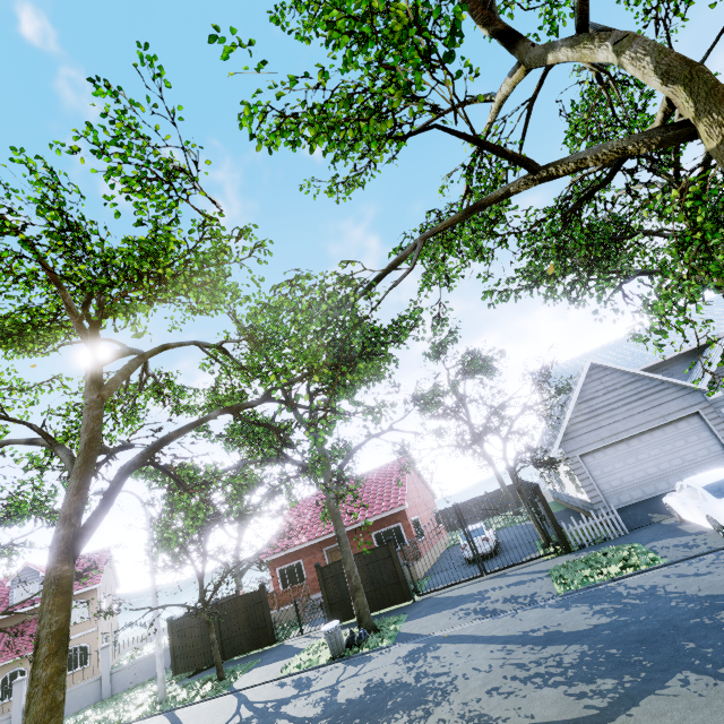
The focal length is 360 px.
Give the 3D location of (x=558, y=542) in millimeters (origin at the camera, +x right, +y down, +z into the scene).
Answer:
(7680, 7060, 14164)

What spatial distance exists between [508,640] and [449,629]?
9.34 feet

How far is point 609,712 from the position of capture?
5273 millimetres

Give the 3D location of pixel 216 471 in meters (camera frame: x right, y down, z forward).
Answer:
(-4.40, 3.31, 10.96)

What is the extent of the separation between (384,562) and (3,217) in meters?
17.5

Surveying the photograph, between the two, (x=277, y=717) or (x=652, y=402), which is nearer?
(x=277, y=717)

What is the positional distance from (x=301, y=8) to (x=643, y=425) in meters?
18.7

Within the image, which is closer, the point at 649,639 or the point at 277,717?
the point at 649,639

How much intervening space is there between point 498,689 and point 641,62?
10.3 metres

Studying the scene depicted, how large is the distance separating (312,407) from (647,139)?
20.1 feet

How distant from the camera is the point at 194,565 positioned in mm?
15602

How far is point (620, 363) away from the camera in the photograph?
79.9ft

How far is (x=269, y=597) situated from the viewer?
21234 mm

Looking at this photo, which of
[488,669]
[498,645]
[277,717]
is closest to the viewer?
[488,669]

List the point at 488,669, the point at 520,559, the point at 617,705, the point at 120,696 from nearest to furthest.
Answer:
the point at 617,705
the point at 488,669
the point at 520,559
the point at 120,696

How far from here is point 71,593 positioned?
6.74m

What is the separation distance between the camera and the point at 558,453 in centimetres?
1588

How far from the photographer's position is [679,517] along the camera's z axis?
1209cm

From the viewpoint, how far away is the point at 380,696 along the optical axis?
836cm

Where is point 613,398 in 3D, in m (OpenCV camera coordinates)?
(11.40, 1.66, 16.39)

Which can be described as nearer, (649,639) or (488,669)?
(649,639)

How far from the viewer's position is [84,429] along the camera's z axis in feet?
26.2

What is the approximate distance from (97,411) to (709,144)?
11.5 meters
